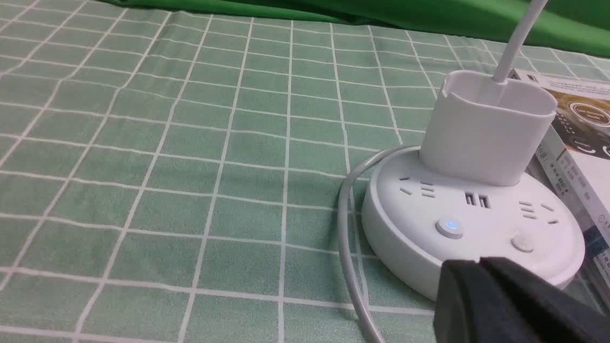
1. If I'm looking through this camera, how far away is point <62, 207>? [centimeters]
Around 30.3 centimeters.
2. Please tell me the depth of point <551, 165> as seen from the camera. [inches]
It's roughly 14.6 inches from the lens.
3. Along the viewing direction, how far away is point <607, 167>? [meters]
0.349 meters, roughly.
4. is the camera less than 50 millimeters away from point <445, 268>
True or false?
False.
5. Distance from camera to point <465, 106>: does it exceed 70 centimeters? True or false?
False.
